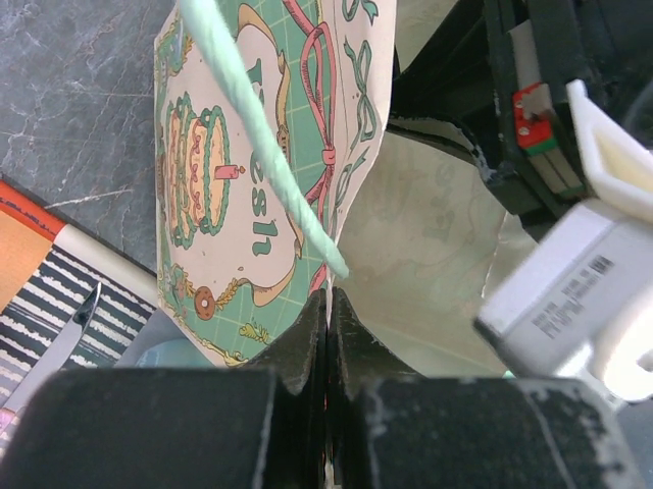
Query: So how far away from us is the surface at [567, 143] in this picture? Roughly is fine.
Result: 10 cm
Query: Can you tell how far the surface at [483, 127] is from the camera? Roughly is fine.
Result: 13 cm
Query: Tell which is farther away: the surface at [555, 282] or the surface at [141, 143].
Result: The surface at [141, 143]
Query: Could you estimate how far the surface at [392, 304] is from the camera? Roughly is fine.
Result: 29 cm
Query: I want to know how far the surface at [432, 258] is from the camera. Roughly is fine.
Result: 27 cm
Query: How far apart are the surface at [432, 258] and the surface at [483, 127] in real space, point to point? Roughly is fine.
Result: 15 cm
